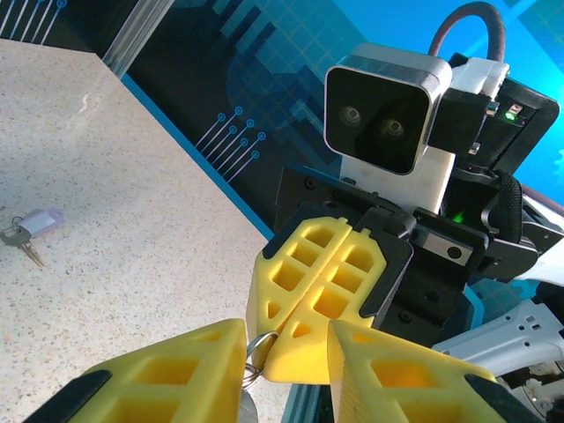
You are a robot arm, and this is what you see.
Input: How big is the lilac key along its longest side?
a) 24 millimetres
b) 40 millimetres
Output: b) 40 millimetres
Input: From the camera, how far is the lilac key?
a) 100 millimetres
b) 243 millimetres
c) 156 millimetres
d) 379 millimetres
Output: d) 379 millimetres
